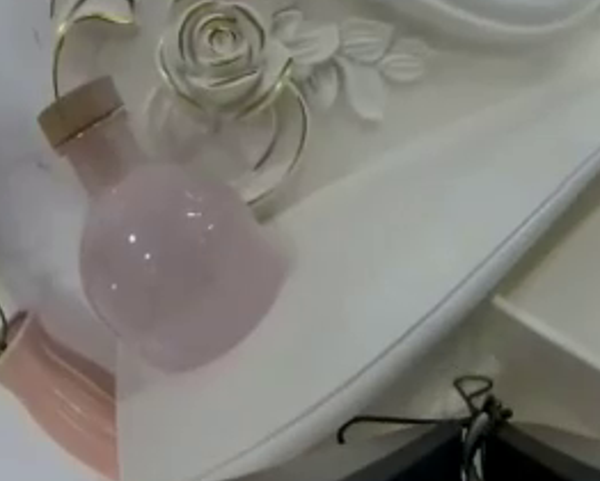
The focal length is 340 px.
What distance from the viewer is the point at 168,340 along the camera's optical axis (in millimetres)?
140

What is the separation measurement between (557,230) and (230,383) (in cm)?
25.5

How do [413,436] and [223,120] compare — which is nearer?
[413,436]

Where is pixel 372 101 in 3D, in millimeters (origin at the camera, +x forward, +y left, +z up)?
(214, -41, 89)

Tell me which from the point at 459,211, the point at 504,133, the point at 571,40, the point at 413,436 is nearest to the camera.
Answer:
the point at 413,436

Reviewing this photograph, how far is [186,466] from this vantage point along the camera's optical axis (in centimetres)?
11.3

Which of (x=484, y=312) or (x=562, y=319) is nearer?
(x=484, y=312)

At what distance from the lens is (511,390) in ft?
0.501

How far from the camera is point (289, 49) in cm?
18.5

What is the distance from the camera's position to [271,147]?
7.93 inches

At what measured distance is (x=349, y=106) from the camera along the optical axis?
21.0 cm

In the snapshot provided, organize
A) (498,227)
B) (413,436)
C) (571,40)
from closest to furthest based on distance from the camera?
(413,436) < (498,227) < (571,40)

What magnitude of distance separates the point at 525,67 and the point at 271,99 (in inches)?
8.74

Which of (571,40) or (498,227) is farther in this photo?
(571,40)

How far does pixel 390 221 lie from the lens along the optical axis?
0.170 metres

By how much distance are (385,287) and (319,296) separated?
29 millimetres

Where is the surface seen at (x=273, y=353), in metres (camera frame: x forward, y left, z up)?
(0.133, 0.011, -0.042)

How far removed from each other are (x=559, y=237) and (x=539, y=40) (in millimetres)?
175

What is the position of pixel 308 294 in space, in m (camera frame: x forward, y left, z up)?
(0.152, -0.003, -0.023)

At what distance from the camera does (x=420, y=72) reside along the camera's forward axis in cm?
21.7

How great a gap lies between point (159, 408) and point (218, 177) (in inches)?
4.38

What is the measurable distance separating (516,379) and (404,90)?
19.7cm

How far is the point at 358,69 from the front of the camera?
204 millimetres
